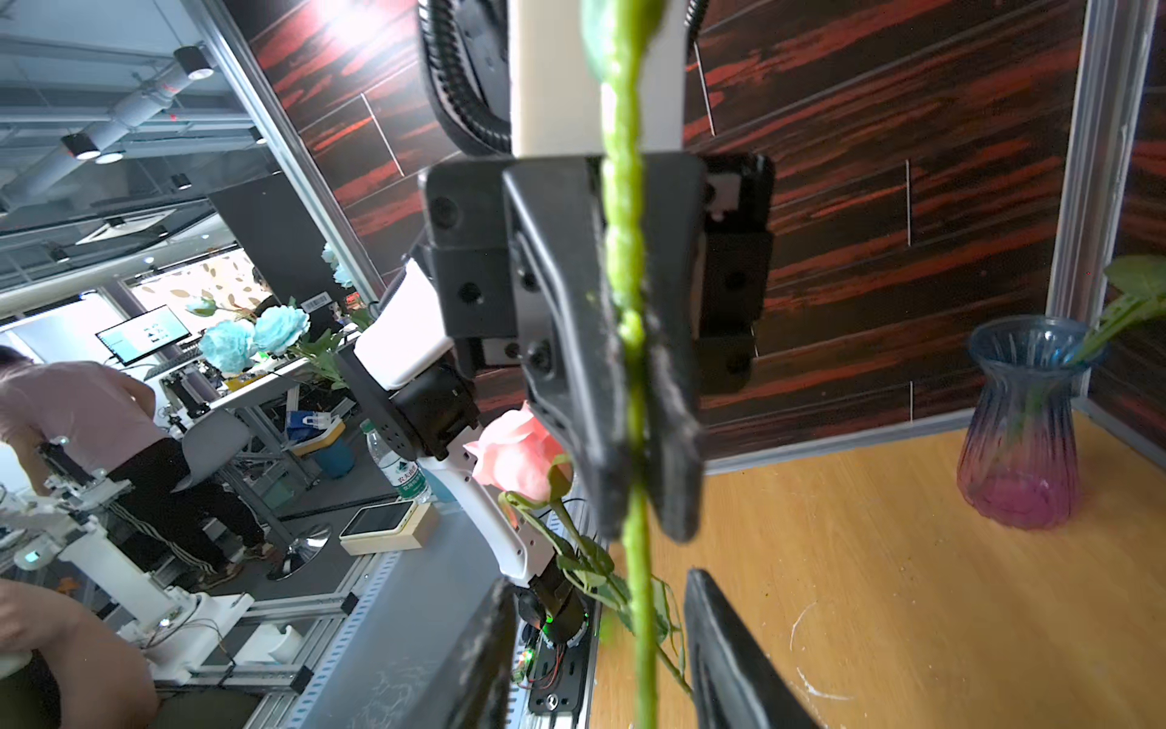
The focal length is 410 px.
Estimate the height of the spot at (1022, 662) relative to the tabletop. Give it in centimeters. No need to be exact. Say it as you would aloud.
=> Zero centimetres
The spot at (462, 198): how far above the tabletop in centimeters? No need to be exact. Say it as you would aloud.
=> Fifty-four centimetres
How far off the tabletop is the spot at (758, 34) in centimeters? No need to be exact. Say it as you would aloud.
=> Fifty-eight centimetres
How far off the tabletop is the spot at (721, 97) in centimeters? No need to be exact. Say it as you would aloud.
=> Fifty-three centimetres
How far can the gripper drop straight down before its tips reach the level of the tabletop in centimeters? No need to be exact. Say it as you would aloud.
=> Forty-six centimetres
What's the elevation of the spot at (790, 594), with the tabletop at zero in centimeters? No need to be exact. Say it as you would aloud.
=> Zero centimetres
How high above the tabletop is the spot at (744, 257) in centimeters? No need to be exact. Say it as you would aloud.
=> Fifty centimetres
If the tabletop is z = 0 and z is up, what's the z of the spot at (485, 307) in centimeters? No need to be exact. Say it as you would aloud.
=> Fifty-one centimetres
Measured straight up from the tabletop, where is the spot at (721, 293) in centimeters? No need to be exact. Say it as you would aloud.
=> Forty-nine centimetres
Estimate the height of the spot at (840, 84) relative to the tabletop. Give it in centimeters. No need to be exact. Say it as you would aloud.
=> Forty-nine centimetres
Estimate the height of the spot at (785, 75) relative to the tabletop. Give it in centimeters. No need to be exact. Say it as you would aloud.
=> Fifty-three centimetres
